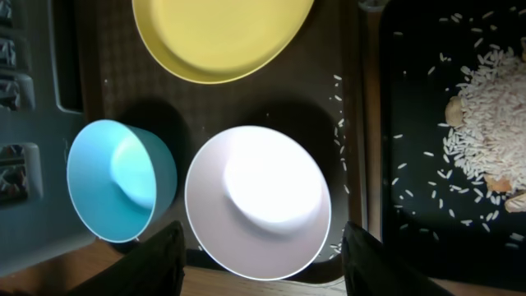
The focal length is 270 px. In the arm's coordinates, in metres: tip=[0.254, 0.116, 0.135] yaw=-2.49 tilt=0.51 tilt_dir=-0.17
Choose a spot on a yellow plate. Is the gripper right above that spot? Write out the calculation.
Yellow plate: pixel (212, 39)
Spot straight below the gripper: (319, 179)
Offset right in the picture: about -0.103 m
Offset up in the picture: about 0.127 m
Picture right, in the arm's axes = (cos(yaw), sin(yaw)) = (cos(-2.49), sin(-2.49)) = (-0.795, -0.606)
Picture up, in the arm's axes = (-sin(yaw), cos(yaw)) = (0.606, -0.795)
Move = offset right * picture right + offset up * picture up = -0.103 * (-0.795, -0.606) + 0.127 * (0.606, -0.795) = (0.159, -0.039) m
Goal = tip + move = (0.254, 0.116) + (0.159, -0.039) = (0.413, 0.077) m
Distance to move = sqrt(0.159^2 + (-0.039)^2) = 0.164 m
Lined up (within 0.02 m)? 0.164 >= 0.02, so no
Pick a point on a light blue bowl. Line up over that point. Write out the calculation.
Light blue bowl: pixel (121, 164)
Spot straight below the gripper: (319, 179)
Offset right in the picture: about -0.225 m
Offset up in the picture: about 0.002 m
Picture right, in the arm's axes = (cos(yaw), sin(yaw)) = (cos(-2.49), sin(-2.49)) = (-0.795, -0.606)
Picture up, in the arm's axes = (-sin(yaw), cos(yaw)) = (0.606, -0.795)
Move = offset right * picture right + offset up * picture up = -0.225 * (-0.795, -0.606) + 0.002 * (0.606, -0.795) = (0.180, 0.135) m
Goal = tip + move = (0.254, 0.116) + (0.180, 0.135) = (0.434, 0.251) m
Distance to move = sqrt(0.180^2 + 0.135^2) = 0.225 m
Already lined up (within 0.02 m)? 0.225 >= 0.02, so no
